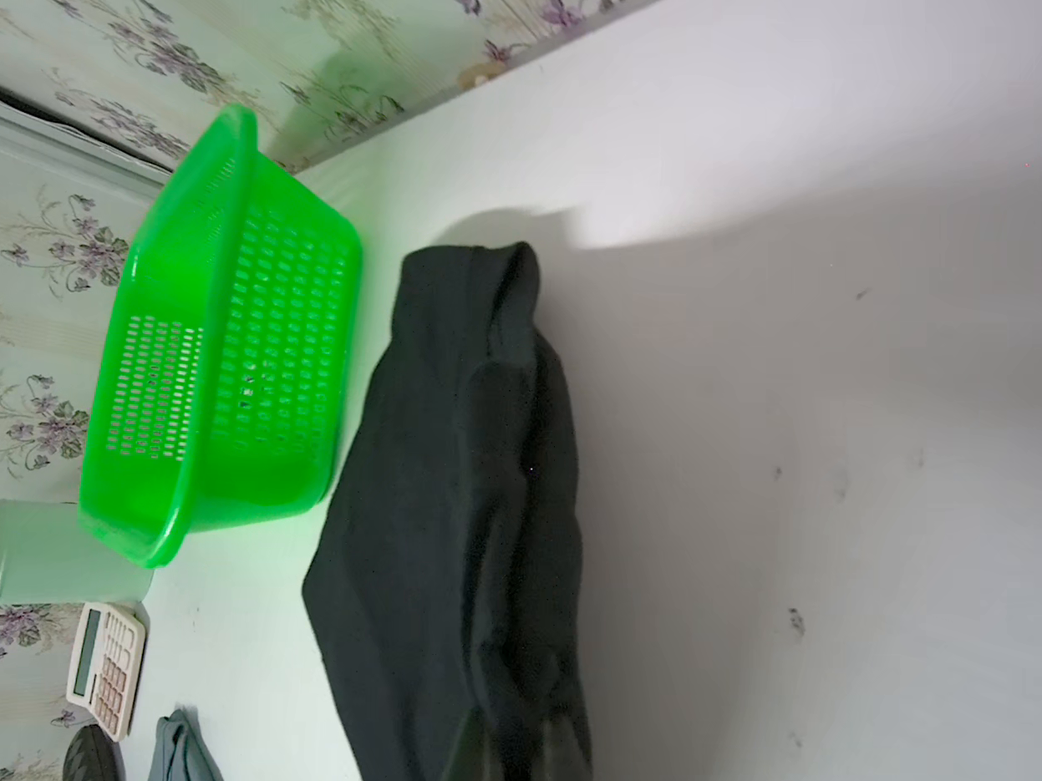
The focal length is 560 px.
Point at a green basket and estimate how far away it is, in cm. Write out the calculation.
Location: (217, 408)
Edge pixels: (197, 529), (260, 155)
Size in the image = sqrt((260 - 197)**2 + (529 - 155)**2) = 379 px
Physical size ~ 19.9 cm
Distance = focal length * physical size / size in the image = 560 * 19.9 / 379 = 29.4 cm
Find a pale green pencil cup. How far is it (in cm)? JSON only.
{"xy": [44, 561], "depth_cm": 59.8}
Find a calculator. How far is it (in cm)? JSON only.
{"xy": [105, 656], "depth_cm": 67.0}
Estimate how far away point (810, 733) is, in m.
0.152
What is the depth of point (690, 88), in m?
0.217
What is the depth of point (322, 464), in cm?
36.2
